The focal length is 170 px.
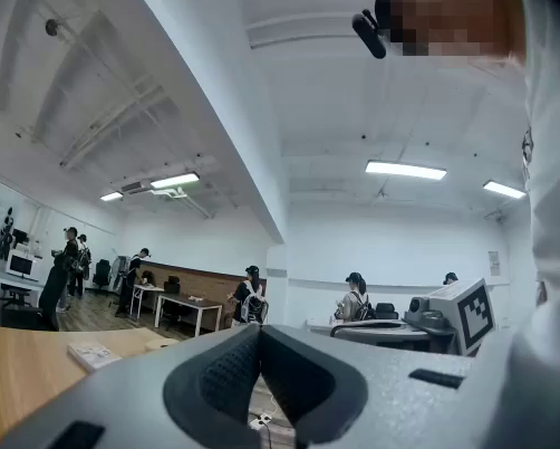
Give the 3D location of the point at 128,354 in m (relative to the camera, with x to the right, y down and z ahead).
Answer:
(-0.790, 0.684, 0.519)

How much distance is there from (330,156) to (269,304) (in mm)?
2862

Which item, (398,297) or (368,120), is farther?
(398,297)

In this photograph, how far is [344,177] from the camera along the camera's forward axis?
3124 millimetres

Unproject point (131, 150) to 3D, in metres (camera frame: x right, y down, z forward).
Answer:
(-3.000, -1.657, 2.590)

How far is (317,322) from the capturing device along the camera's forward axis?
8.698 ft

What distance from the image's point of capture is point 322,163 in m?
2.885

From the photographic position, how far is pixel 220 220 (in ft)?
13.126

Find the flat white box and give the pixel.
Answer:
[94, 354]

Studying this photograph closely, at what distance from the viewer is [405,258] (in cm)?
301.0

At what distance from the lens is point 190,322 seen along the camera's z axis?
10.709ft

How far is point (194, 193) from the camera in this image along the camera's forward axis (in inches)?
149.86

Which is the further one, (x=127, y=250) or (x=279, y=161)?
(x=127, y=250)

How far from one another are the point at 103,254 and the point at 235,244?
4.773 m

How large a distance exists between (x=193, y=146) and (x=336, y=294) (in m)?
3.793

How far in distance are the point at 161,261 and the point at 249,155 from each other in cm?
424.8

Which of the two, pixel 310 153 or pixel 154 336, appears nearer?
pixel 154 336

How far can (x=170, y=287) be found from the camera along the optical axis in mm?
3153
